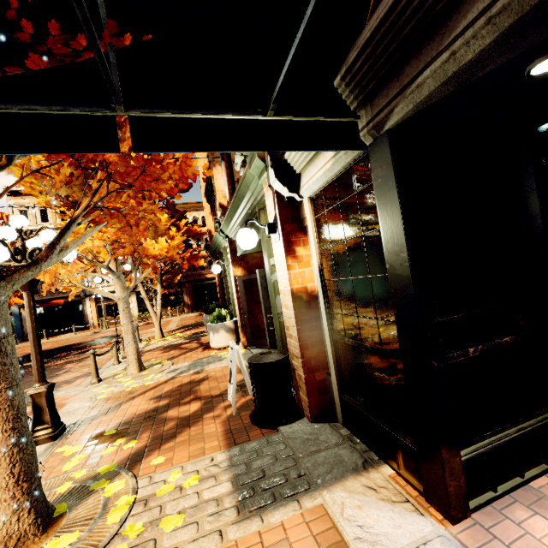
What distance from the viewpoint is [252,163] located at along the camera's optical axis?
400 cm

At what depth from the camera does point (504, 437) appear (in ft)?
7.44

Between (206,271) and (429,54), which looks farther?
(206,271)

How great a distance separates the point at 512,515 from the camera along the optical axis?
206 cm

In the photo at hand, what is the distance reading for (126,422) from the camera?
4.68 meters

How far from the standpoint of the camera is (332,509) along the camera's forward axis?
2.31m

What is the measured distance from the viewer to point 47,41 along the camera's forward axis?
1561mm

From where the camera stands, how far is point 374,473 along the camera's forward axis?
104 inches

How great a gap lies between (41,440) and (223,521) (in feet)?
12.3

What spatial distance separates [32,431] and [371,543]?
5.07 meters

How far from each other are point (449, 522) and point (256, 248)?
6.34 metres

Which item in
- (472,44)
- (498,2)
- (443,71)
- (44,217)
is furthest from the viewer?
(44,217)

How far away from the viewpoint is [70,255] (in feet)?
15.2

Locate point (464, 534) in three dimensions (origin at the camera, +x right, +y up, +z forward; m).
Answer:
(1.37, -1.88, 1.97)

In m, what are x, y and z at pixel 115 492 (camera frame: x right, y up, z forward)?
(-1.69, -2.33, 2.92)

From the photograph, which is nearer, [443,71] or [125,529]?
[443,71]

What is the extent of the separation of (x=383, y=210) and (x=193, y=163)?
78.0 inches

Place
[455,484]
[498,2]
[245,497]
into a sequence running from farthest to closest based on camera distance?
[245,497] → [455,484] → [498,2]

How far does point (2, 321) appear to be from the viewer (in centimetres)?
253

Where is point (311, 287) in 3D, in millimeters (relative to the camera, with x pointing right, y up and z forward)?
(520, -185, 3828)

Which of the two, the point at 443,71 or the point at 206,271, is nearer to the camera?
the point at 443,71

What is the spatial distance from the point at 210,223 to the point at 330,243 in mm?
10819

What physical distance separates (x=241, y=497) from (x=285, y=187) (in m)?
3.42
